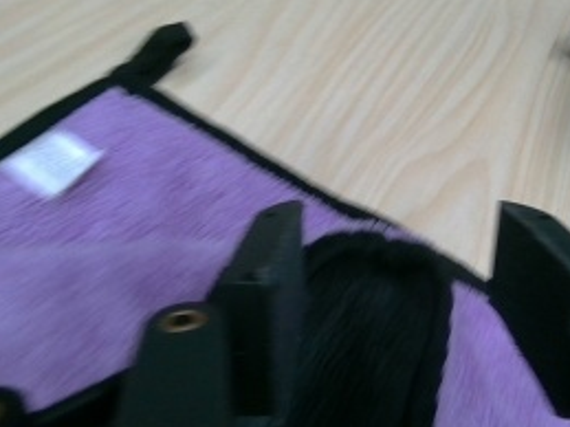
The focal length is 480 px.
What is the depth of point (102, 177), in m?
0.164
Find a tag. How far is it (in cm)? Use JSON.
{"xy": [51, 161], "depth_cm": 16.3}
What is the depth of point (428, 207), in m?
0.194
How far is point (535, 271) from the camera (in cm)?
8.5
